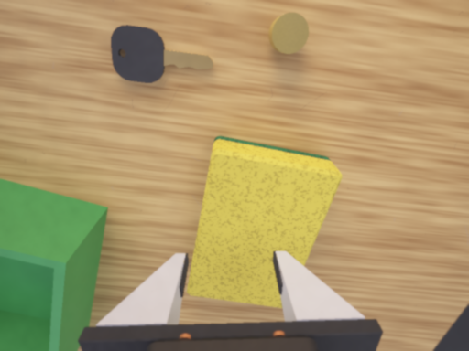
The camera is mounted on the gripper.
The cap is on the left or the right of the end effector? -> Right
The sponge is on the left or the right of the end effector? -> Right
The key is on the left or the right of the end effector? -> Left
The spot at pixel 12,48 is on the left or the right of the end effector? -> Left
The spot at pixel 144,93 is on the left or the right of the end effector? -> Left
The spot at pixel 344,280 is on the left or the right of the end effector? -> Right
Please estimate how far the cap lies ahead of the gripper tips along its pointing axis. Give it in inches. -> 1.1 in
